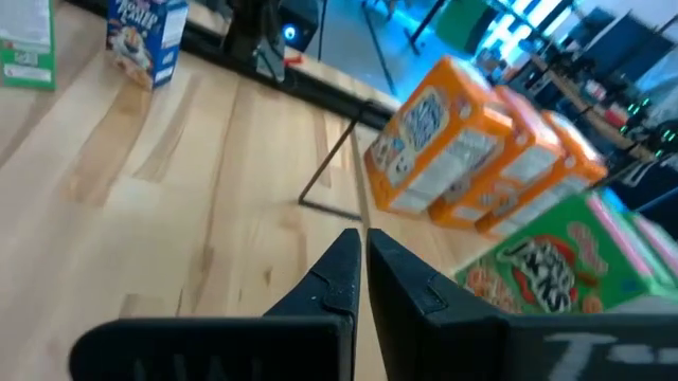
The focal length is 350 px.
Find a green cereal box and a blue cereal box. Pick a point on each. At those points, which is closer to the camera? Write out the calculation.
Green cereal box: pixel (573, 266), depth ≈ 21.7 cm
Blue cereal box: pixel (146, 21), depth ≈ 40.6 cm
Compare the depths: 21.7 < 40.6
Answer: green cereal box
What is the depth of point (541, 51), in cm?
362.4
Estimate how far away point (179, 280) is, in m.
0.33
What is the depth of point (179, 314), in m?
0.31
